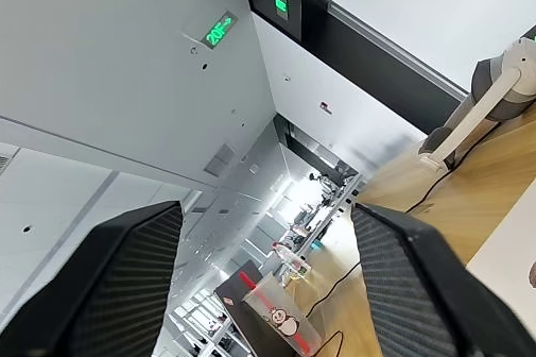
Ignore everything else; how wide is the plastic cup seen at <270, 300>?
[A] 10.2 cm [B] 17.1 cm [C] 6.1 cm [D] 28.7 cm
[C] 6.1 cm
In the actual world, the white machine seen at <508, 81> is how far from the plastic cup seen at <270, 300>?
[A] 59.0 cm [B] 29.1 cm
[A] 59.0 cm
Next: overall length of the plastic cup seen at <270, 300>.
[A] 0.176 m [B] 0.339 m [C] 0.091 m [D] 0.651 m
[A] 0.176 m
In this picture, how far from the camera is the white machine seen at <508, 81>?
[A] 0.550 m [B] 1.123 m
[A] 0.550 m
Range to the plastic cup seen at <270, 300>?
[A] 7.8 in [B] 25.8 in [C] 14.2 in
[B] 25.8 in
